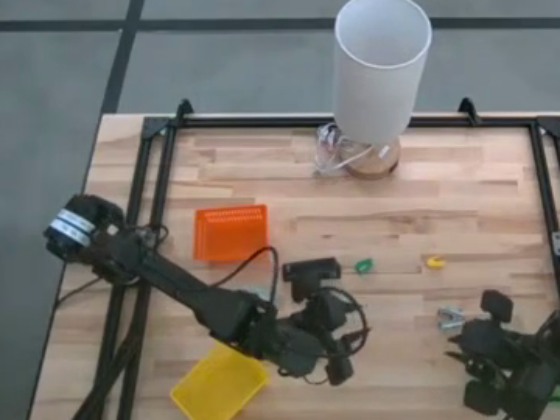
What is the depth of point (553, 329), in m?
0.66
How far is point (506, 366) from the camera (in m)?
0.74
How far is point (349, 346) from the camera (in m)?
0.77
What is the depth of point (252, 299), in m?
0.72
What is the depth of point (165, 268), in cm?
67.6
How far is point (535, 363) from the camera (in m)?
0.68
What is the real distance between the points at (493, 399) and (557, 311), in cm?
18.9
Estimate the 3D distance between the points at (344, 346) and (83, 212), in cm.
42.8
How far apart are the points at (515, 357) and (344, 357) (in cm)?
25.2
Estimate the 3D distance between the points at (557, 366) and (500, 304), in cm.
15.9
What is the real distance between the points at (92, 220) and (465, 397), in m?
0.60
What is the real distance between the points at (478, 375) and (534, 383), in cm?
14.5
